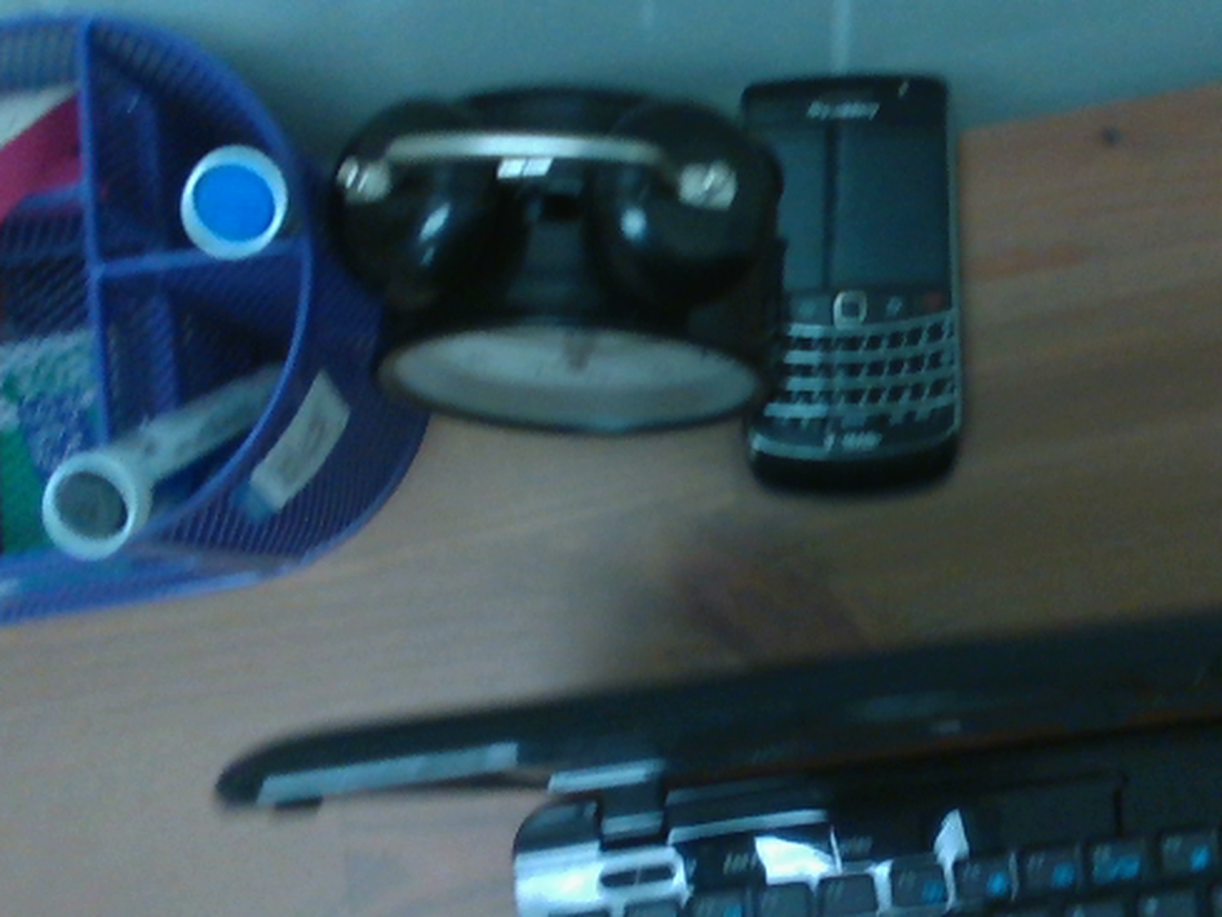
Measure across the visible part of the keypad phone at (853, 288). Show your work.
Actual size ≈ 10.9 cm
Edges: (848, 75), (858, 481)
Size in pixels = √((858 − 848)² + (481 − 75)²) = 406 px
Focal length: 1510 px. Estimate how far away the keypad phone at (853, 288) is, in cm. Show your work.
Distance from the camera = focal length × actual size ÷ size in pixels = 1510 × 10.9 ÷ 406 = 40.5 cm
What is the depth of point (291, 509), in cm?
35.0
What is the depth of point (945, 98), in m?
0.407
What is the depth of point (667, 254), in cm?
30.3
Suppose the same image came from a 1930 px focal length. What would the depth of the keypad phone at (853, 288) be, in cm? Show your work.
Distance from the camera = focal length × actual size ÷ size in pixels = 1930 × 10.9 ÷ 406 = 51.8 cm
